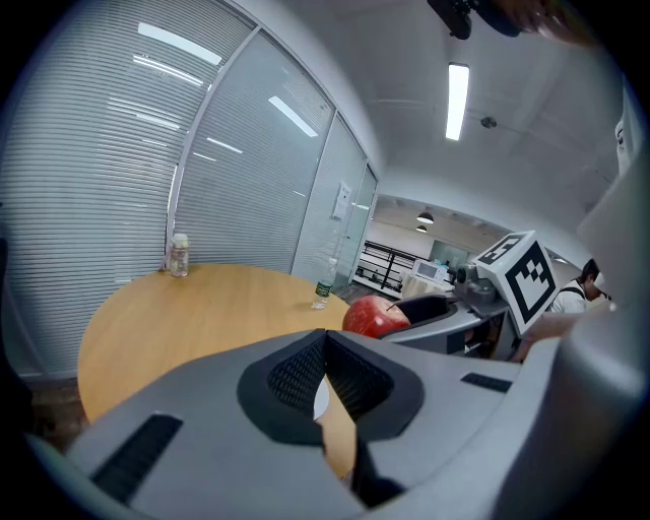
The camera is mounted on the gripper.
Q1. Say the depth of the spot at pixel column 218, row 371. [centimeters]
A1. roughly 4.9cm

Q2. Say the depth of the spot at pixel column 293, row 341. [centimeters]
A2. roughly 8.2cm

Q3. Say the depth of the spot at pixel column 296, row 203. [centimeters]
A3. roughly 132.1cm

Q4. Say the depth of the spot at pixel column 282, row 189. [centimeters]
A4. roughly 114.3cm

